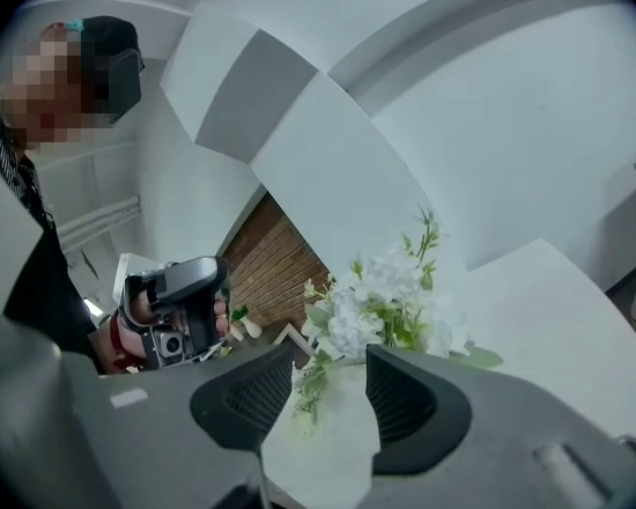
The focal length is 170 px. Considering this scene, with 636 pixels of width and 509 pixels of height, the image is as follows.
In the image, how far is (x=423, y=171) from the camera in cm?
51.8

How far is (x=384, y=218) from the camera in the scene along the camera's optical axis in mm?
484

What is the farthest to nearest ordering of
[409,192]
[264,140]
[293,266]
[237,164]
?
[293,266], [237,164], [264,140], [409,192]

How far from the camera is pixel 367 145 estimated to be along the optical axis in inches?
16.50

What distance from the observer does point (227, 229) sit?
94.6 centimetres

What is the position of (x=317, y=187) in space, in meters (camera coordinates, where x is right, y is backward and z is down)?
(-0.003, -0.540, -0.214)

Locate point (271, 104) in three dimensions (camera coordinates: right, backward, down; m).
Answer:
(-0.151, -0.442, -0.466)

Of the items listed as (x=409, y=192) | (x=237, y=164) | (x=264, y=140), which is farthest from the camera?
(x=237, y=164)

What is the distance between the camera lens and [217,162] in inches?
30.16

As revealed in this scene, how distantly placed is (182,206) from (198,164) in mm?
436

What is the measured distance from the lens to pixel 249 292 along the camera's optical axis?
139.6cm

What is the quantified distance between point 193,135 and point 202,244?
2.824 ft

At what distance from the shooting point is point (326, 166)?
495 millimetres

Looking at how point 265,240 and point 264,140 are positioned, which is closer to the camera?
point 264,140

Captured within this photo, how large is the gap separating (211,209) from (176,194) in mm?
475

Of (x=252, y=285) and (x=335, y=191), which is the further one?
(x=252, y=285)

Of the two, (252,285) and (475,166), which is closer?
(475,166)

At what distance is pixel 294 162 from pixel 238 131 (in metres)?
0.225

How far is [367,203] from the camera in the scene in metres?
0.489

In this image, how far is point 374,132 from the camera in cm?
39.6

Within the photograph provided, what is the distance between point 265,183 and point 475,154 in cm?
76.1

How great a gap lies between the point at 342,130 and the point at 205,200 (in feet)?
2.946

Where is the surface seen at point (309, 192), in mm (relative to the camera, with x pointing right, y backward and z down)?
(-30, -561, -205)
